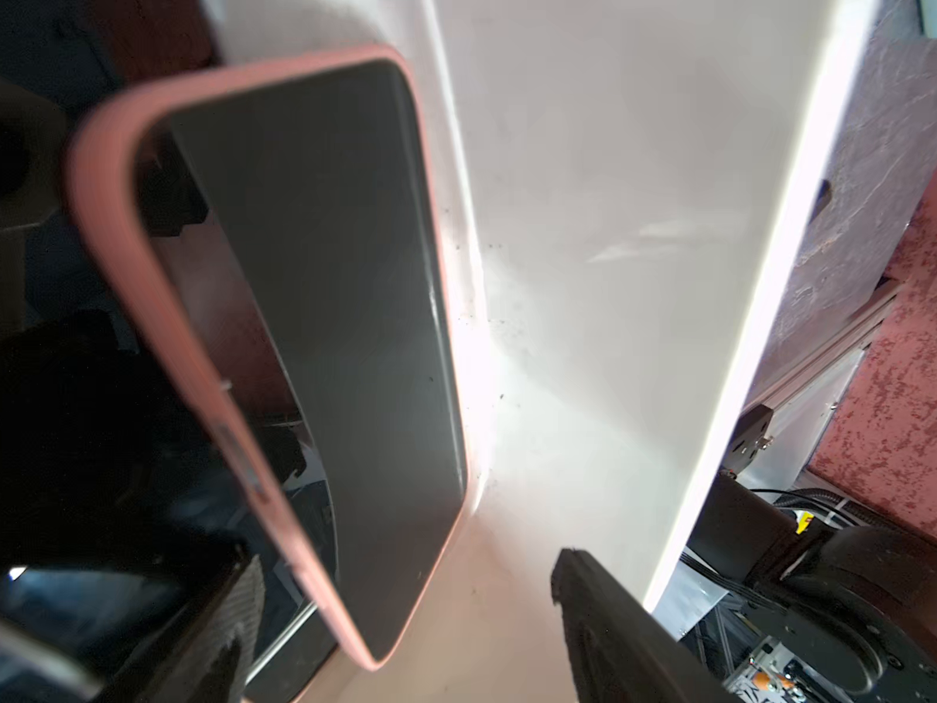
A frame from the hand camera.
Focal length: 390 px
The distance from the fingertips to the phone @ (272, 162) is 8.8 centimeters.
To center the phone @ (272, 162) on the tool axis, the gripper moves 2.3 centimeters to the left and 8.4 centimeters up.
